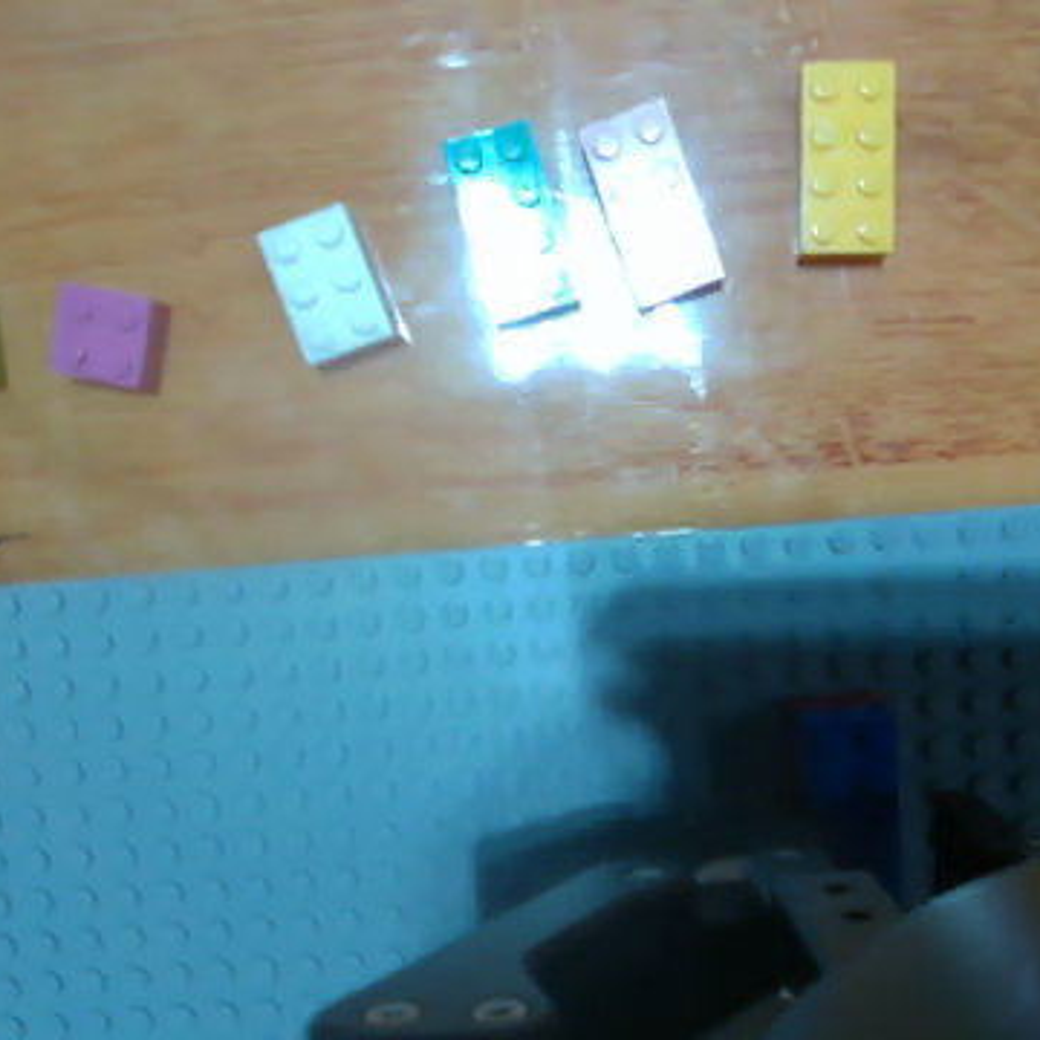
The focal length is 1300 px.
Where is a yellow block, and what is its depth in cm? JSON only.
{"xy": [847, 88], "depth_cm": 22.7}
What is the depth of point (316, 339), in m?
0.227
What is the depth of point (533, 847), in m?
0.242
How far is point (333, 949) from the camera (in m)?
0.243
